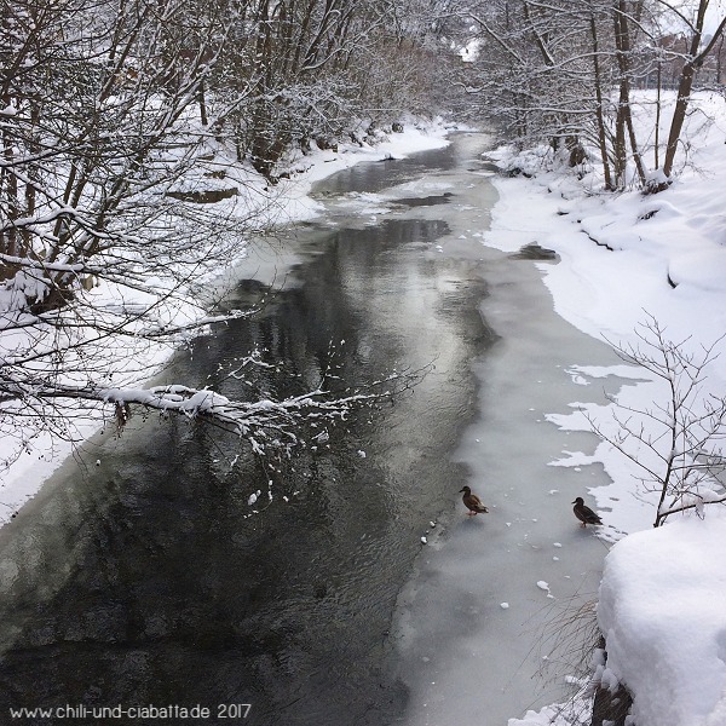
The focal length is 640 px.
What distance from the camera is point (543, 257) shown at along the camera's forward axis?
57.6 feet

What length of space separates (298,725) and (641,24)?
19.6 meters

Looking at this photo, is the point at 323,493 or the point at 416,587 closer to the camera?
the point at 416,587

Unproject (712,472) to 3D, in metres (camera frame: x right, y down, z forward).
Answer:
(4.02, 1.26, 7.31)

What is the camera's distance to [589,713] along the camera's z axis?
375cm

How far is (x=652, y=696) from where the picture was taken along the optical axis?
2838mm

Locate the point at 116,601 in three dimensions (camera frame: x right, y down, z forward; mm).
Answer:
(-2241, 2175, 5785)

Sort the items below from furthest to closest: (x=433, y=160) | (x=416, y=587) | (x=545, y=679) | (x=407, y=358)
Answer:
(x=433, y=160)
(x=407, y=358)
(x=416, y=587)
(x=545, y=679)

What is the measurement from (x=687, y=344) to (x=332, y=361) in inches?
235

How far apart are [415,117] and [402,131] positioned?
7.88 m

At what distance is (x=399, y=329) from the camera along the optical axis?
486 inches

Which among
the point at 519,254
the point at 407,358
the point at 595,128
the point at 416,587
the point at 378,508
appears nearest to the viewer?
the point at 416,587

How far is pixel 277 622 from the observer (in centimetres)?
557

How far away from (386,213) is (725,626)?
72.3 ft

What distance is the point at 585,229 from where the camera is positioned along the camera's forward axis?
19.3 meters

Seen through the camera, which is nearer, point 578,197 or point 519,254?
point 519,254

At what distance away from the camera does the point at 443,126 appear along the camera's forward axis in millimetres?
72250

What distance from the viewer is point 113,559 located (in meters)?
6.31

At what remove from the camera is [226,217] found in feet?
22.0

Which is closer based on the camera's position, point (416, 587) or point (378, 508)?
point (416, 587)

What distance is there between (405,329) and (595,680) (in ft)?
30.1

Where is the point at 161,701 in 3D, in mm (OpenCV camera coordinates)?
(-1535, 2577, 4844)

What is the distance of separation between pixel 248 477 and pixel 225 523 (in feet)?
3.05
